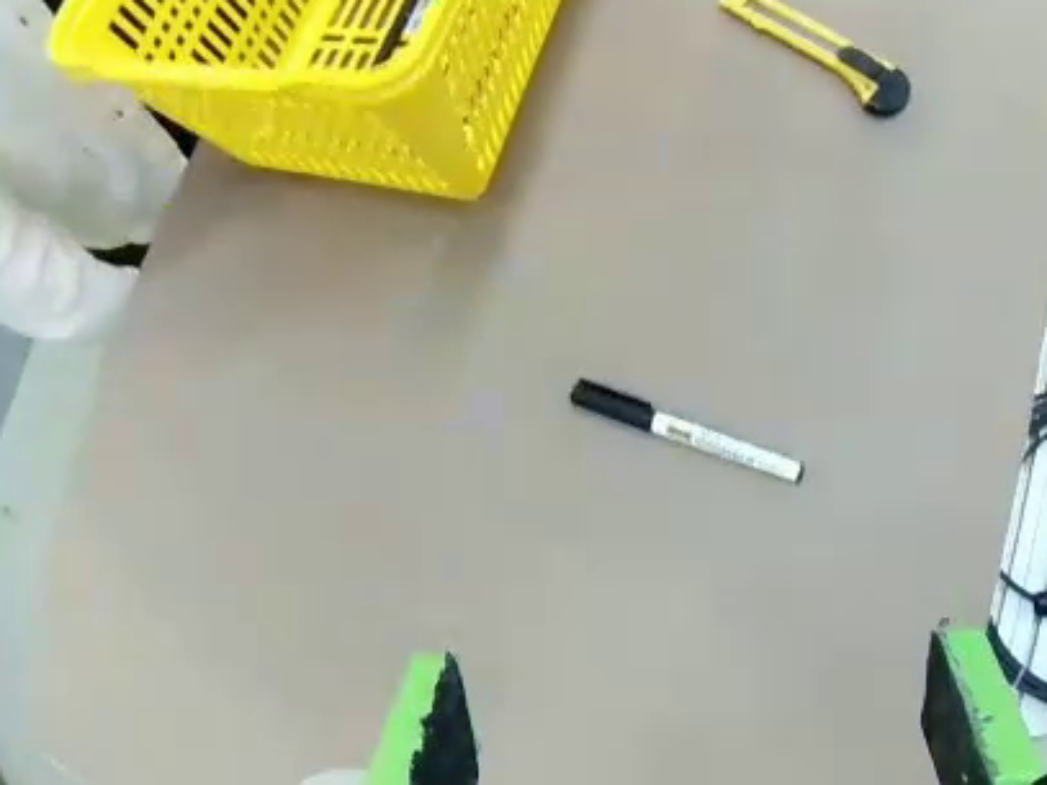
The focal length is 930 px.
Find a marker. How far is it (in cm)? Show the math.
Pixel: (685, 438)
Edge pixels: (573, 390), (800, 473)
Size in pixels = sqrt((800 - 573)**2 + (473 - 390)**2) = 242 px
Actual size ~ 13.5 cm
Depth = focal length * actual size / size in pixels = 930 * 13.5 / 242 = 51.9 cm
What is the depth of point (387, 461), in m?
0.53
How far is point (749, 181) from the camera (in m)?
0.56
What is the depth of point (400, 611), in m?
0.51
